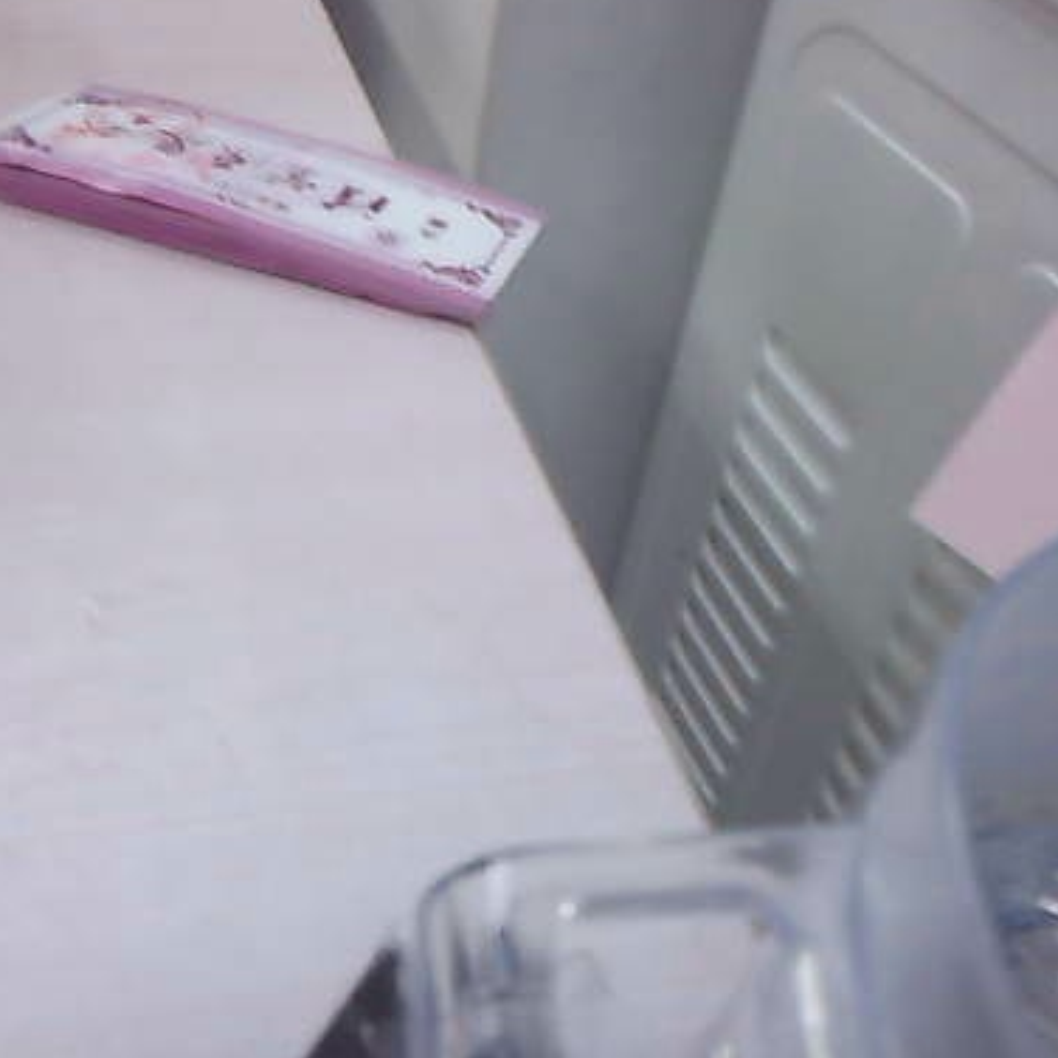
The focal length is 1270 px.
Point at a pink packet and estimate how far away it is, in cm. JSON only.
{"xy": [251, 195], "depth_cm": 30.6}
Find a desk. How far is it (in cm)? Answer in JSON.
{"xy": [52, 648], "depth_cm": 19.9}
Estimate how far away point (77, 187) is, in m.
0.298
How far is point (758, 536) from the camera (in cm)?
37.8
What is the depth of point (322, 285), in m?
0.297
